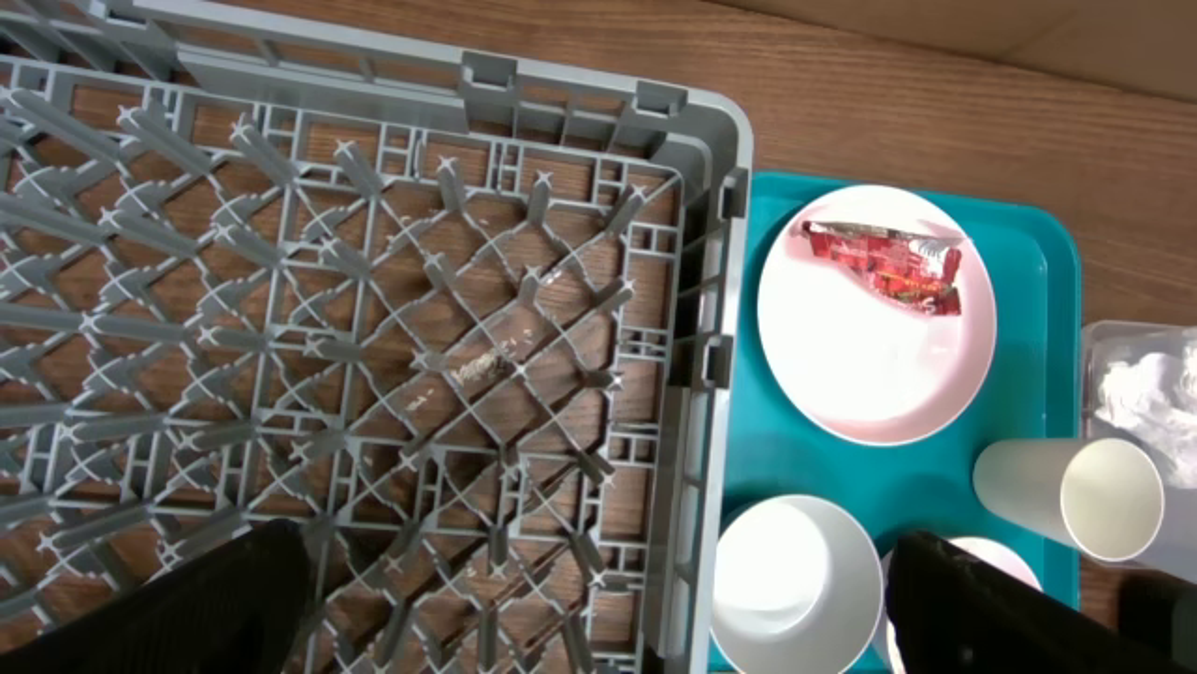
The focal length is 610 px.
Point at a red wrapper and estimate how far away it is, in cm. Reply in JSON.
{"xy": [904, 263], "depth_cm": 43.3}
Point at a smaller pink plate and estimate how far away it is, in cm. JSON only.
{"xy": [879, 366], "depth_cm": 44.8}
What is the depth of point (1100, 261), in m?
0.492
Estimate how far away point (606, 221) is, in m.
0.408
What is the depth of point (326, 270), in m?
0.384
